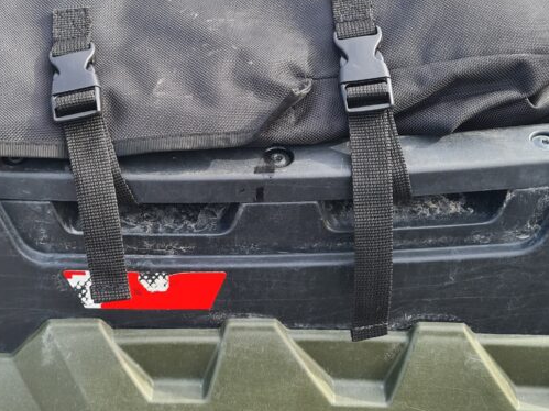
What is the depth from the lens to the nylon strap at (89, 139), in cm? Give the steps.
Edge pixels: (59, 10), (122, 300)
Actual size across the line of sight ≈ 19.1 cm
Size in pixels = sqrt((122 - 59)^2 + (300 - 10)^2) = 297 px
Focal length ≈ 850 px
Distance = focal length * actual size / size in pixels = 850 * 19.1 / 297 = 54.7 cm
